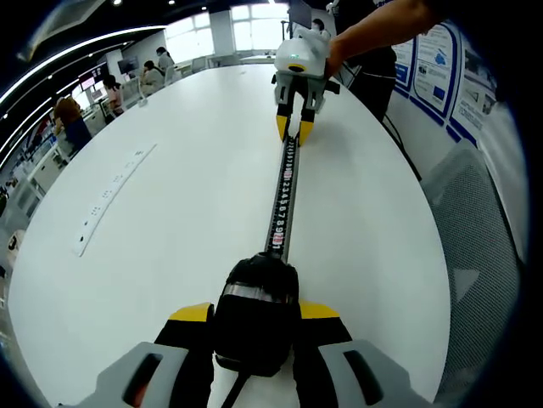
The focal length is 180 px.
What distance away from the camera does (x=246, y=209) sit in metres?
0.22

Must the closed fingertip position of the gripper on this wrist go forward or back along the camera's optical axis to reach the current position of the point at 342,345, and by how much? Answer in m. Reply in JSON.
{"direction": "back", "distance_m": 0.059}

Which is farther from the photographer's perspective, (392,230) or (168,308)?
(392,230)

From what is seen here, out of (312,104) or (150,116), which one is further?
(150,116)

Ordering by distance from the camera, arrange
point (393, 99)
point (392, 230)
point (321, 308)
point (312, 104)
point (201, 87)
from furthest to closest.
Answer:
point (393, 99) > point (201, 87) > point (312, 104) > point (392, 230) > point (321, 308)

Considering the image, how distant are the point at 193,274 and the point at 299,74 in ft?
1.07

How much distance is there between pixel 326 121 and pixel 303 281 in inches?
14.89

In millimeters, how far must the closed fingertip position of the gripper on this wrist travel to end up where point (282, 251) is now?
71

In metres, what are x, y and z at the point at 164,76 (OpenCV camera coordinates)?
(-1.893, -2.727, 2.325)

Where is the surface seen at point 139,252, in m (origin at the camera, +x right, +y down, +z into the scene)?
(-0.157, 0.047, 0.191)

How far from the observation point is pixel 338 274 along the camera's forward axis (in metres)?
0.17

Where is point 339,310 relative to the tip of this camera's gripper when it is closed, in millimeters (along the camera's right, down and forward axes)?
(74, 34, 32)

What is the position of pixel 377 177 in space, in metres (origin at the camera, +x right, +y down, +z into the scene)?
(0.199, -0.066, 0.255)

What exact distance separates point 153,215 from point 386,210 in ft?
1.10

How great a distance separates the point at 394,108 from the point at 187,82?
7.887 ft

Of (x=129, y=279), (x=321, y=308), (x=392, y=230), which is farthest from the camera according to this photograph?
(x=392, y=230)

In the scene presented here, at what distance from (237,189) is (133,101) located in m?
3.21

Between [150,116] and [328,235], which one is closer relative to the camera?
[328,235]

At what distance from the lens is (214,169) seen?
274mm

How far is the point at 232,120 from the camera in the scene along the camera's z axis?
1.267ft

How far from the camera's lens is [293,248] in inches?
7.49

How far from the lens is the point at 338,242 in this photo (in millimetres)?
191

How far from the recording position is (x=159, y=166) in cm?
29.5

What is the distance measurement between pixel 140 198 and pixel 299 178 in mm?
255

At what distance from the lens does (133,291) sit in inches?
6.33

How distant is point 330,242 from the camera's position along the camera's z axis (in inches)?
7.56

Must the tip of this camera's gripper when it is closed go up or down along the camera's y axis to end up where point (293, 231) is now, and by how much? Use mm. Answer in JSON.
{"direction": "up", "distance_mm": 41}
